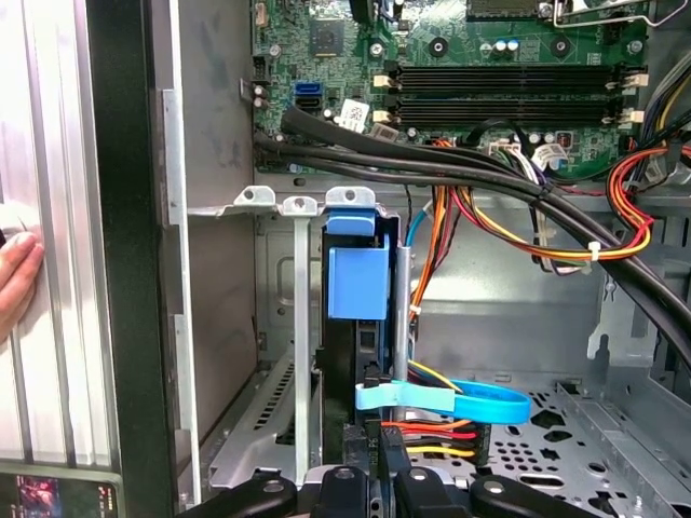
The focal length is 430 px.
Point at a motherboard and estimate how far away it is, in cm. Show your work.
Position in the image: (418, 75)
Endpoints: (253, 47), (635, 99)
Span in pixels = √((635 − 253)² + (99 − 47)²) = 386 px
Actual span ≈ 23.7 cm
Distance from the camera = focal length × actual span / span in pixels = 430 × 23.7 / 386 = 26.4 cm
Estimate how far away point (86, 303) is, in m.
0.340
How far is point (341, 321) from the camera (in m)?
0.161
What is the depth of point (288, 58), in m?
0.276
